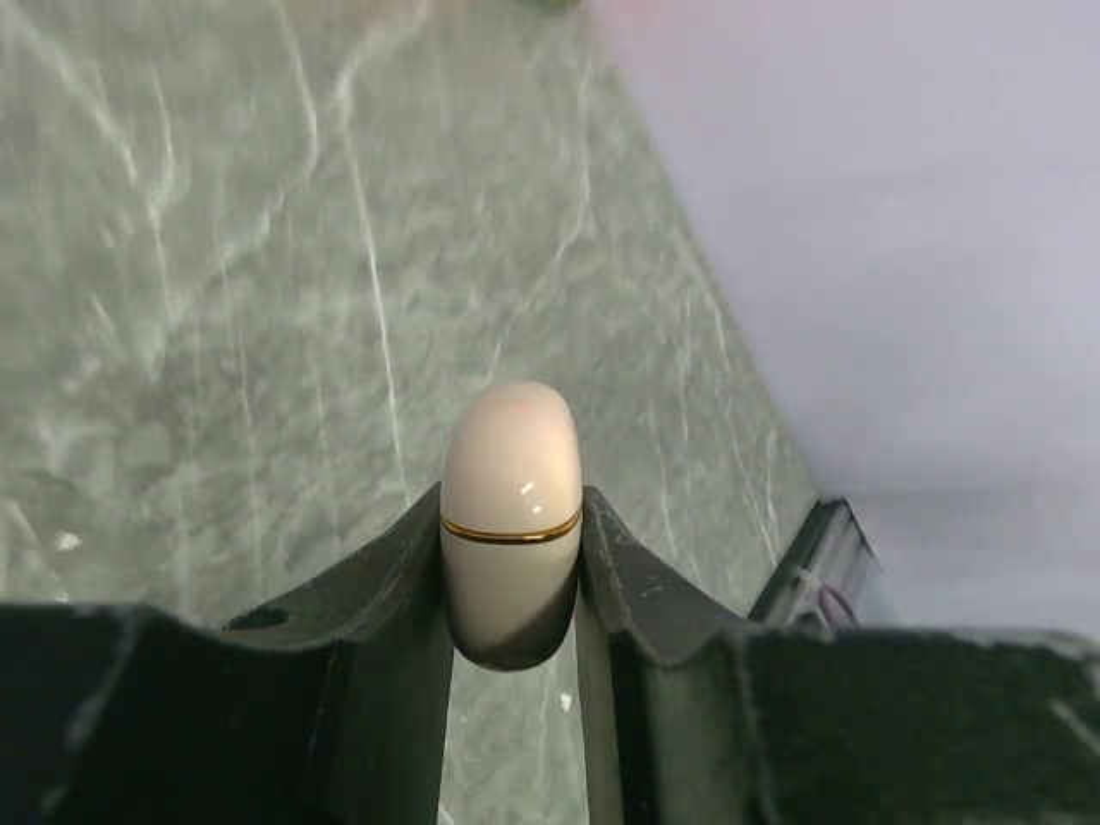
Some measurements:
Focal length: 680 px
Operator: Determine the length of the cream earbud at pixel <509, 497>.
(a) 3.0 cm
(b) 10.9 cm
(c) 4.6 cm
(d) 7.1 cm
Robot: c
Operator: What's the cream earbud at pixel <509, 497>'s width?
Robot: 2.2 cm
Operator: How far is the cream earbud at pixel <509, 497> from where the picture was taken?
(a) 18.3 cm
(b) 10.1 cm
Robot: b
